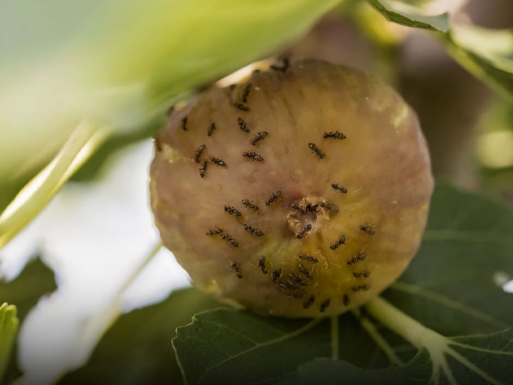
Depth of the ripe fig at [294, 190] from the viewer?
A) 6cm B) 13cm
B) 13cm
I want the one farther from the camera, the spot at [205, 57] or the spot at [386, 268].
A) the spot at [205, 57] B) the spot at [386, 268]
B) the spot at [386, 268]
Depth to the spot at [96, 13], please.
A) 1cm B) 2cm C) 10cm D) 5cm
C) 10cm
